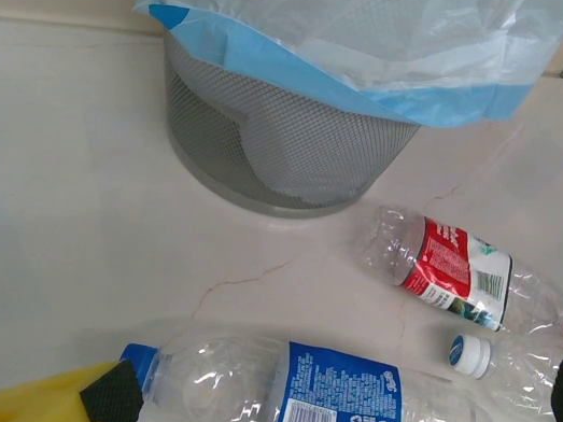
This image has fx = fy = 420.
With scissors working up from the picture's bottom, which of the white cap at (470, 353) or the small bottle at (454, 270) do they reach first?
the white cap
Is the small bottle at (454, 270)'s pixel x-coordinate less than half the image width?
no
